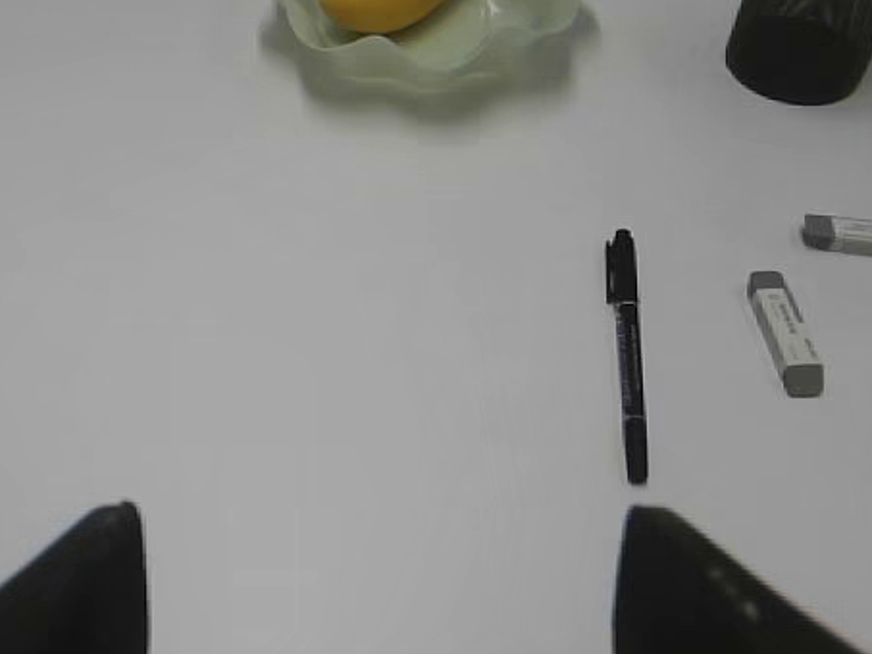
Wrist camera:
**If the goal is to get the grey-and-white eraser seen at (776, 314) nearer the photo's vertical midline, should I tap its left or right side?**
right

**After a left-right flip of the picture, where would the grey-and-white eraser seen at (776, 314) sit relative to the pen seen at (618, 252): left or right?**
left

